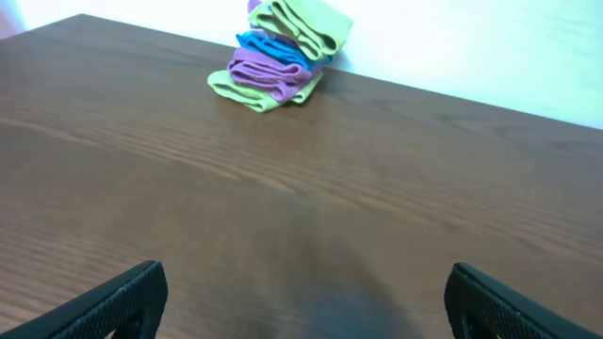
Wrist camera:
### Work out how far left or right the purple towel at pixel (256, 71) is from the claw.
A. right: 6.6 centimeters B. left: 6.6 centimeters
B. left: 6.6 centimeters

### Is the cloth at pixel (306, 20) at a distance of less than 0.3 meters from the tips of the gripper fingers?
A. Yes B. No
B. No

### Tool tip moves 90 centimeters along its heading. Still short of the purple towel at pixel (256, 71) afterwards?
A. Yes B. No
B. No

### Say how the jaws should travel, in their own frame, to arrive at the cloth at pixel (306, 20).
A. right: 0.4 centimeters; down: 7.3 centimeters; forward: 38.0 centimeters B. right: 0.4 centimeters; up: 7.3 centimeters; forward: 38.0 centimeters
B. right: 0.4 centimeters; up: 7.3 centimeters; forward: 38.0 centimeters

